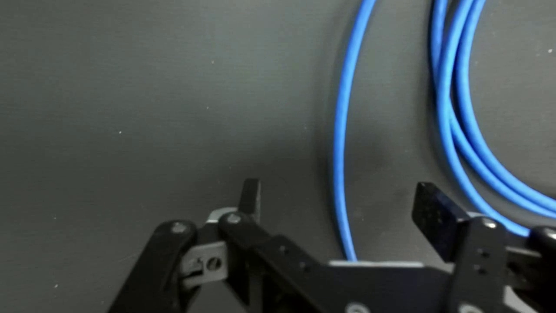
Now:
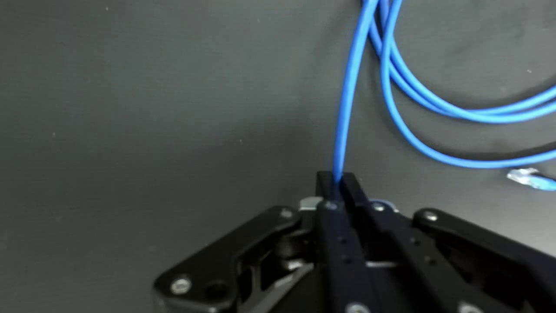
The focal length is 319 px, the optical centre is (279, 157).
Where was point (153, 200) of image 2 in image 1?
out of view
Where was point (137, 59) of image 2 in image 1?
[159, 188]
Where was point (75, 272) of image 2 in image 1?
out of view
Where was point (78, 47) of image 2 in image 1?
[87, 181]
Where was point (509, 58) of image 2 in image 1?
out of view
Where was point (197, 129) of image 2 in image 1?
hidden
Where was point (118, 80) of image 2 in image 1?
[136, 214]
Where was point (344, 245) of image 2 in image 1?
on the gripper
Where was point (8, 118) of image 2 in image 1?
[1, 270]
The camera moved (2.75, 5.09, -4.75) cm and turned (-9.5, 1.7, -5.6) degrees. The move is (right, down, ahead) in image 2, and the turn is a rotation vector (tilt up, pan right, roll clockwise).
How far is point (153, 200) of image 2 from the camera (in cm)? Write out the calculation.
Match in image 1: out of view, so can't triangulate
Estimated depth ≈ 28.1 cm
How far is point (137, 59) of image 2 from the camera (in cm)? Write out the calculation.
Match in image 1: (159, 188)
Lens distortion: small
Without the rotation = (159, 188) rotated by (9.5, -1.7, 5.6) degrees = (148, 123)
Parallax in y = 123 − 59 = 64 px
Pixels from centre = 123 − 157 = -34 px
Depth = (focal length × move down − pixels from centre × move ahead) / parallax = (319 × 5.09 − (-34) × (-4.75)) / 64 = (1623.71 − 161.5) / 64 = 1462.21 / 64 = 22.8 cm
